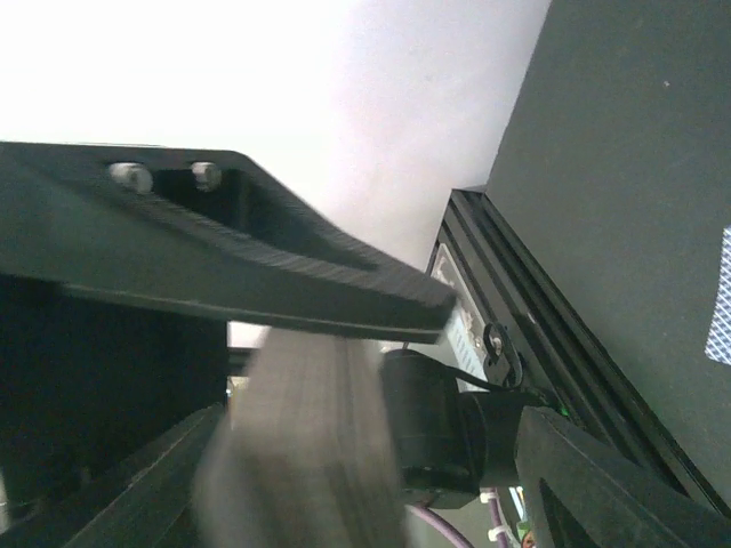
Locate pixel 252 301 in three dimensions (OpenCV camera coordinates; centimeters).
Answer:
(-1.7, 0.4, 6.9)

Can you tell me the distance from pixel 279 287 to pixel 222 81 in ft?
1.44

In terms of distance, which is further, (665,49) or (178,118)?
(178,118)

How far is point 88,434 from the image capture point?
0.317ft

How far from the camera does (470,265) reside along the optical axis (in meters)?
0.47

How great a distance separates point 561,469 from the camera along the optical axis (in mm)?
74

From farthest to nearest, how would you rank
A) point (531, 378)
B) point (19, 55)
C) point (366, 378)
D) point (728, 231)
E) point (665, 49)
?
point (19, 55) > point (531, 378) > point (665, 49) > point (728, 231) > point (366, 378)

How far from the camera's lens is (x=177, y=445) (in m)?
0.07

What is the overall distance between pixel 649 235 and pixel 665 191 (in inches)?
0.99

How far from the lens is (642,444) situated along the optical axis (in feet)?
0.79

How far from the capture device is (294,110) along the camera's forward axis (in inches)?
18.29

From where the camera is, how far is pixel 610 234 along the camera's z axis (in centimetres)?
27.8

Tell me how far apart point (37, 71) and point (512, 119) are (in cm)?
45.2

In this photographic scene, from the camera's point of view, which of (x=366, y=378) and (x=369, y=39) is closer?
(x=366, y=378)

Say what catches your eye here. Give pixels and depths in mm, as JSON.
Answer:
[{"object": "dark tabletop", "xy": [617, 171], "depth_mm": 277}]

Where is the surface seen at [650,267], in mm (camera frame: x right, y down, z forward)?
(161, -4, 246)

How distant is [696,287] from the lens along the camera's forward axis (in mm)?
218
